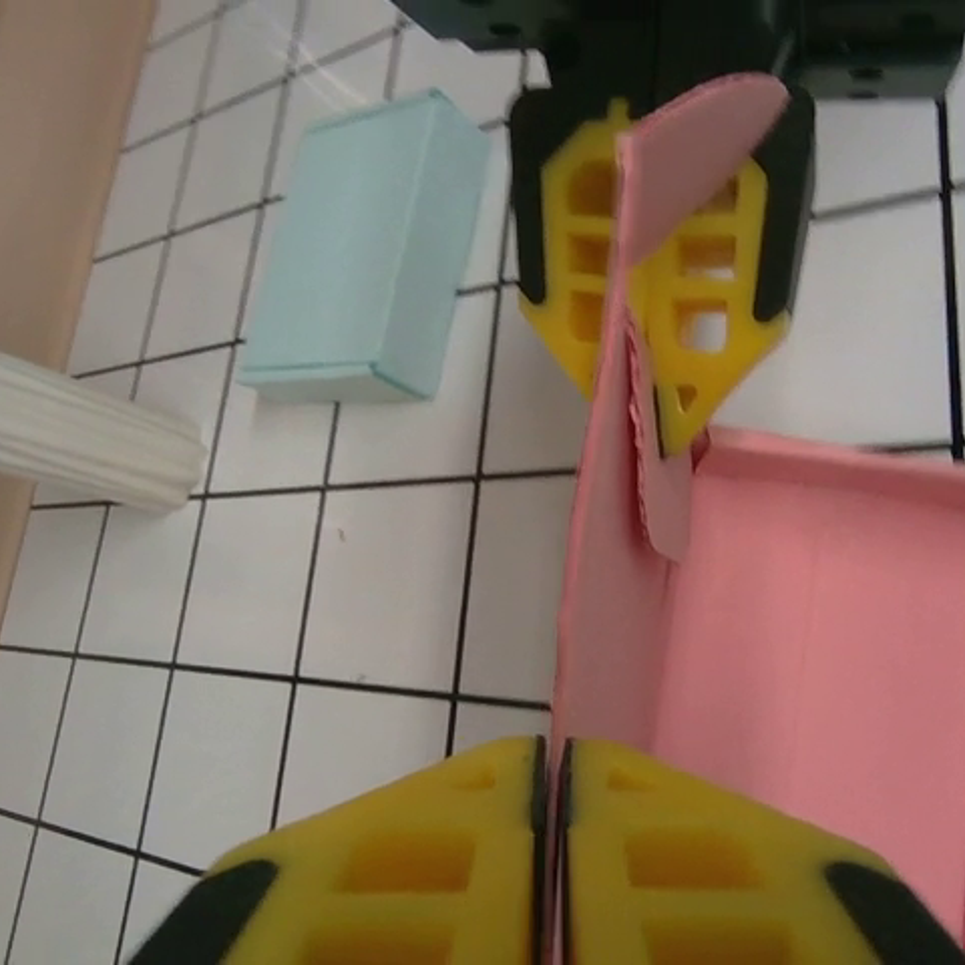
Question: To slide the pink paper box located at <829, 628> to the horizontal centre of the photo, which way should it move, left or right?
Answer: Left

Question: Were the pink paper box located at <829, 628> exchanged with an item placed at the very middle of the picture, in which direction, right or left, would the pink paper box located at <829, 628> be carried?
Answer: Left

